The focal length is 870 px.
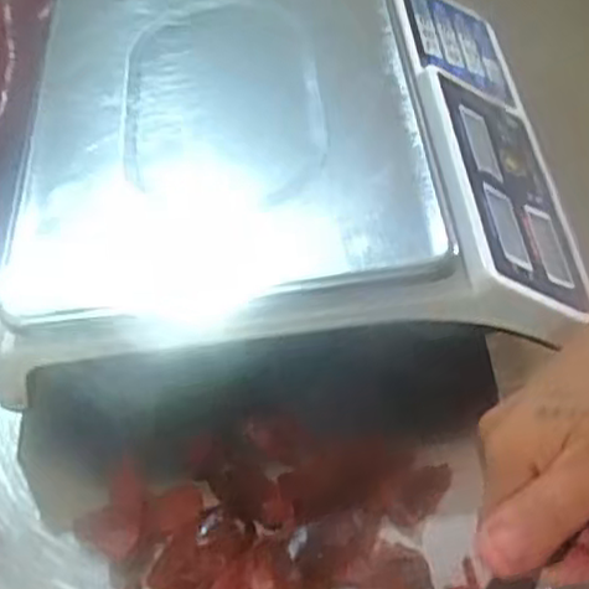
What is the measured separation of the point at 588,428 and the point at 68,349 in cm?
26.8

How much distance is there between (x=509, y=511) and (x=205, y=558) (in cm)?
19.3

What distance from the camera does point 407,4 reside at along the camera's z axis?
2.170 feet

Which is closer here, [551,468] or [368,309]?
[551,468]

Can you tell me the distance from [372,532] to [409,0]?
0.416 metres

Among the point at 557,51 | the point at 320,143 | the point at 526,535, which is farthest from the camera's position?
the point at 557,51

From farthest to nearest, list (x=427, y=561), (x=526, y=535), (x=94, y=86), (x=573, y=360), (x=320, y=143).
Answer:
(x=94, y=86) → (x=320, y=143) → (x=427, y=561) → (x=573, y=360) → (x=526, y=535)

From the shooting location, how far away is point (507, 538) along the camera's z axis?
26.8 centimetres

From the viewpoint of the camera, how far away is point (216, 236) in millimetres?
559

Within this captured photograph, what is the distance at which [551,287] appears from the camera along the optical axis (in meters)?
0.462

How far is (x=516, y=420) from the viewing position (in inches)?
12.04

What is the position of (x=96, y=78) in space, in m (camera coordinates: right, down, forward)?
(-0.124, -0.135, 0.574)

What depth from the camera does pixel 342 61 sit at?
1.775 ft

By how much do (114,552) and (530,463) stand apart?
9.45 inches

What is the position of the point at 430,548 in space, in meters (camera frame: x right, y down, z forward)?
(0.069, 0.128, 0.426)

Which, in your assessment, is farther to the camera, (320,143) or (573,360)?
(320,143)

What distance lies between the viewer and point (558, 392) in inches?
11.78

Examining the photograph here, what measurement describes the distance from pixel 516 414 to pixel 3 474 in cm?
30.5

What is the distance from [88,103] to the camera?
55.4cm

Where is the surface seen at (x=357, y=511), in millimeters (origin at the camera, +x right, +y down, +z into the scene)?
(33, 112, 441)

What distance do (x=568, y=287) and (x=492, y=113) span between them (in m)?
0.158

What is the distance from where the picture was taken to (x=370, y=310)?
1.451ft
